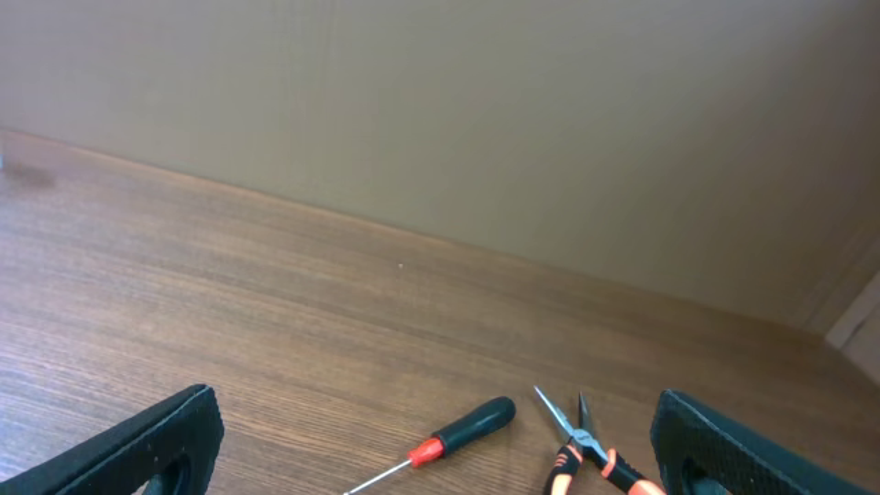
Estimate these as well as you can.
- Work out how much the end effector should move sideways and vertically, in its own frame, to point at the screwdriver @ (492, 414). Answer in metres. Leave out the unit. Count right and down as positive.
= [+0.04, +0.18]
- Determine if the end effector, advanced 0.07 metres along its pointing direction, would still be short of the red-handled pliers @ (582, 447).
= Yep
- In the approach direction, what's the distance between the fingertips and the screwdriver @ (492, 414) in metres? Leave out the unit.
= 0.18
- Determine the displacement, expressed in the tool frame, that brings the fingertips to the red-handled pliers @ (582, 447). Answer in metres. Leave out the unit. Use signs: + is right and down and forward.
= [+0.11, +0.20, +0.17]
